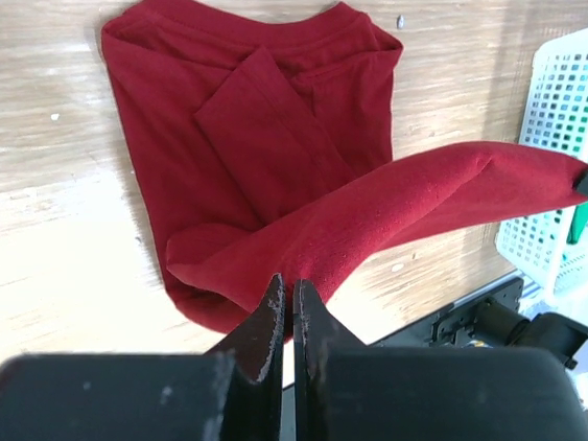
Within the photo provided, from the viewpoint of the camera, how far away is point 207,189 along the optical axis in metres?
0.319

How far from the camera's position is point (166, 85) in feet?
0.934

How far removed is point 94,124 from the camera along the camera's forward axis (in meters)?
0.277

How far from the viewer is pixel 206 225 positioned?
32.0 centimetres

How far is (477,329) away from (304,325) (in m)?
0.574

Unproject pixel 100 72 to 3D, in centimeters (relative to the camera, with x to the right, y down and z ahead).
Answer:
(-12.6, -9.6, 27.0)

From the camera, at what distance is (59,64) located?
10.13 inches

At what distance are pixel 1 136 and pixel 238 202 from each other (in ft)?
0.532

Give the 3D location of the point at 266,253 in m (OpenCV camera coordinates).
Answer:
(-0.014, 0.017, 0.218)

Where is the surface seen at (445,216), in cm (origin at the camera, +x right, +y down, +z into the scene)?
(8.8, -0.2, 23.6)

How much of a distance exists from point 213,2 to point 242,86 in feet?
0.193

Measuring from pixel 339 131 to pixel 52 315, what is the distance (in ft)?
0.896

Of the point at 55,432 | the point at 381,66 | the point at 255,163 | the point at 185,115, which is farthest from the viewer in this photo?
the point at 381,66

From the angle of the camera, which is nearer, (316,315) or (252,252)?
(316,315)

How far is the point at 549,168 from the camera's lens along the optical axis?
0.223 m

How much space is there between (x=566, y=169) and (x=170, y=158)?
25.5 cm

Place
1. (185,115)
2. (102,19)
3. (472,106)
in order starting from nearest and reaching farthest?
(102,19)
(185,115)
(472,106)

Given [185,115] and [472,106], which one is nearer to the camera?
[185,115]

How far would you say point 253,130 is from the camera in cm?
32.4

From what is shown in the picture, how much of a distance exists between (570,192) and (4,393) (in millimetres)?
276

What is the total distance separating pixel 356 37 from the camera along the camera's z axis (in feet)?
1.145

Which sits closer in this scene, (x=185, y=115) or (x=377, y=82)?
(x=185, y=115)

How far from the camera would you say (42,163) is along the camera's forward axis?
268mm
